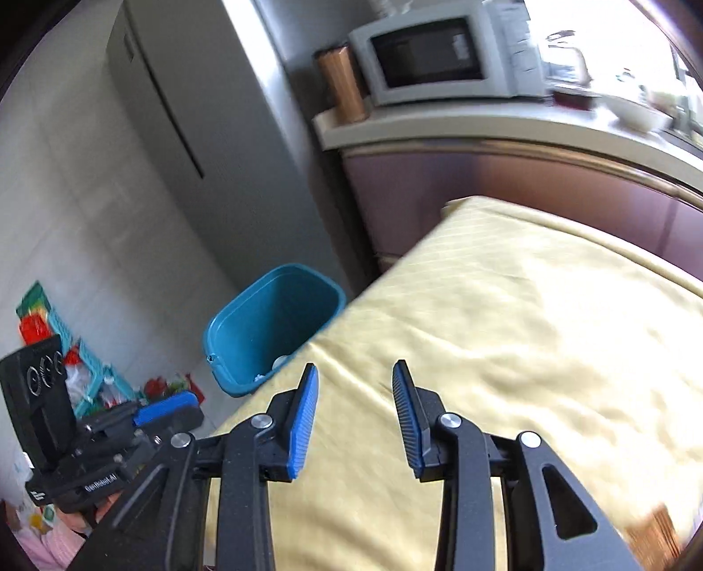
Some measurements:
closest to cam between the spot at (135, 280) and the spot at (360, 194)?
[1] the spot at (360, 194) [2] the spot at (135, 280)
[1]

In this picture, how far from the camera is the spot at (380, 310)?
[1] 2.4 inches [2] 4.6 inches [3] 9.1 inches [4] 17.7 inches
[3]

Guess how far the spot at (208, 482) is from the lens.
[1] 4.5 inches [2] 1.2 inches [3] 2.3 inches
[3]

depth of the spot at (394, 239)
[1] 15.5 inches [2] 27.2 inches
[2]

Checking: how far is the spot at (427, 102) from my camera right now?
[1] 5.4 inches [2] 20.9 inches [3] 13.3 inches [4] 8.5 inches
[2]

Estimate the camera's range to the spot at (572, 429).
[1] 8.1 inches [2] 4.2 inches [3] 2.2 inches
[2]

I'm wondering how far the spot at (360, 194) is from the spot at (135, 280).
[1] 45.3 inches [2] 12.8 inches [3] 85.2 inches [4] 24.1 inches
[1]

